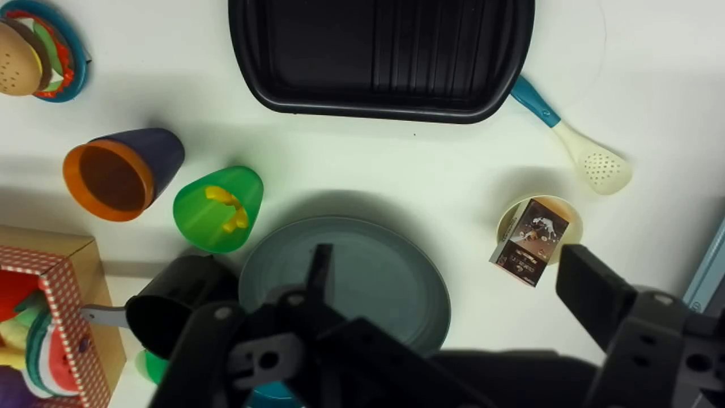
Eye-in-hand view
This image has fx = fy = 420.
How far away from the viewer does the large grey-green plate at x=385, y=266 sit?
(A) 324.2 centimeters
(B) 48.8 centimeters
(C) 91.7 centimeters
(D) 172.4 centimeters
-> B
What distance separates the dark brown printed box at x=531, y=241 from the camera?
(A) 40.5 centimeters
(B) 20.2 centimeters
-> A
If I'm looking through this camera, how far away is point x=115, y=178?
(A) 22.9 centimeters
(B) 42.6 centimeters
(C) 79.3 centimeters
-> B
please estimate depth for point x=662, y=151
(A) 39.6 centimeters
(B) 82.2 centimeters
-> A
